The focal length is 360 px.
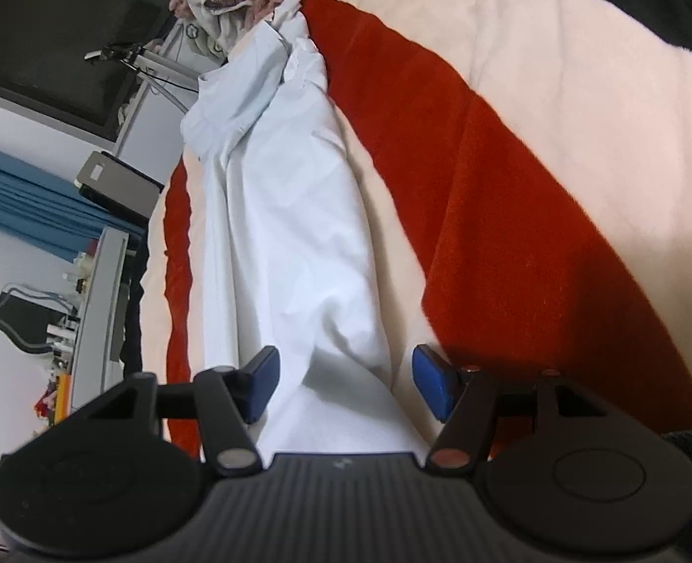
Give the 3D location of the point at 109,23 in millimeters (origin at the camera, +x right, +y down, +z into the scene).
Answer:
(-1216, -1301, 1195)

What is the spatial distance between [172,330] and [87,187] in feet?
3.08

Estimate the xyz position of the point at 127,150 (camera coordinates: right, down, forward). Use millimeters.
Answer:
(-1201, -705, 1631)

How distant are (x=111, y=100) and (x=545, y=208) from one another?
214.6 cm

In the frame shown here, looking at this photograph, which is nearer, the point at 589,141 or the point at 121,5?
the point at 589,141

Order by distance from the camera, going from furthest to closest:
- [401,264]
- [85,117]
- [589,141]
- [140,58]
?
[85,117], [140,58], [401,264], [589,141]

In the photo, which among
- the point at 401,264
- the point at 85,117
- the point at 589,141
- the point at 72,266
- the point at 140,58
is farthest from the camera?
the point at 72,266

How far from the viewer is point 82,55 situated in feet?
4.10

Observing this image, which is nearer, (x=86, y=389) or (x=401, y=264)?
(x=401, y=264)

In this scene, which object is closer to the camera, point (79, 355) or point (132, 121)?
point (79, 355)

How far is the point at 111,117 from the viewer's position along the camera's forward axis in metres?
1.56

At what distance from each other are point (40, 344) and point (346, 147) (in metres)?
1.90

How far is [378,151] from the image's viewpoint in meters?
0.25

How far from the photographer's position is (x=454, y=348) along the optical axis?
0.585ft

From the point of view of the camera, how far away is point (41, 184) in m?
1.46

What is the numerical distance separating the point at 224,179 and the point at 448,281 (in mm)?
354

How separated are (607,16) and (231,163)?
421mm

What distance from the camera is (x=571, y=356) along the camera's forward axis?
0.437ft

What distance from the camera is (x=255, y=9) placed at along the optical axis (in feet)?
3.17

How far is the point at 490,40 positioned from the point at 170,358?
538mm

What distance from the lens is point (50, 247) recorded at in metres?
1.66

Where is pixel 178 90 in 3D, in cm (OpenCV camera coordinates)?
(-77.9, -87.5, 138.2)

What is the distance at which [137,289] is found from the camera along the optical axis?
70.7 centimetres
